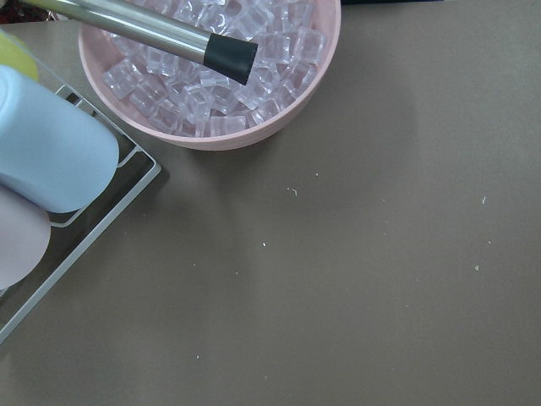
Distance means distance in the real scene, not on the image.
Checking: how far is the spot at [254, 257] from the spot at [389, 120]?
That's roughly 17.8 cm.

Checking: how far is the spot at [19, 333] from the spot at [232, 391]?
That's roughly 19.8 cm.

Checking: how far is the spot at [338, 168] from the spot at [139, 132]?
That's roughly 19.6 cm.

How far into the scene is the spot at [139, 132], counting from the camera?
The spot at [139, 132] sits about 38.4 cm away.

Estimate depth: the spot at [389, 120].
I'd estimate 36.6 cm.

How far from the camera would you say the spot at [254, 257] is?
34.9 cm.

